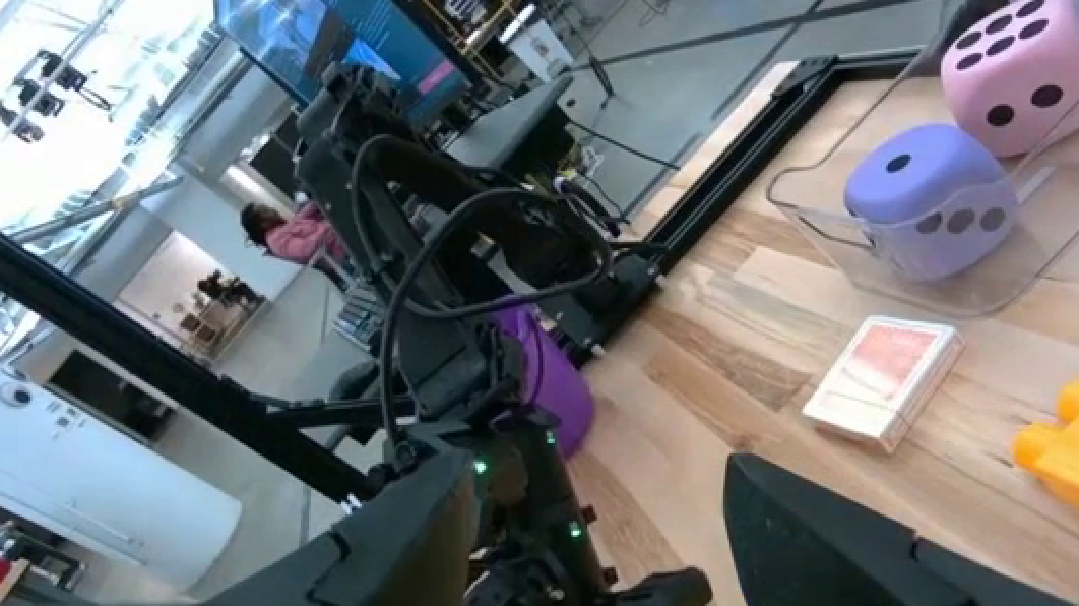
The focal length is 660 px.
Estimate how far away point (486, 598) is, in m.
0.359
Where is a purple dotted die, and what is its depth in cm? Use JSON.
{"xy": [929, 196], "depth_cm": 43.1}
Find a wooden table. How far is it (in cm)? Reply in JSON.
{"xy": [763, 383], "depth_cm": 54.8}
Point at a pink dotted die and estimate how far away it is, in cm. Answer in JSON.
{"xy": [1021, 45], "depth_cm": 44.5}
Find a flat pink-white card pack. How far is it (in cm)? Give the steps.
Pixel: (882, 377)
Opposite edges: (845, 433), (922, 321)
Size in pixels = sqrt((922 - 845)**2 + (433 - 321)**2) = 136 px
Real size ~ 9.5 cm
Depth = focal length * real size / size in pixels = 660 * 9.5 / 136 = 46.1 cm
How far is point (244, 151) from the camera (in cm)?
491.3
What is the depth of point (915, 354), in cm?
43.2
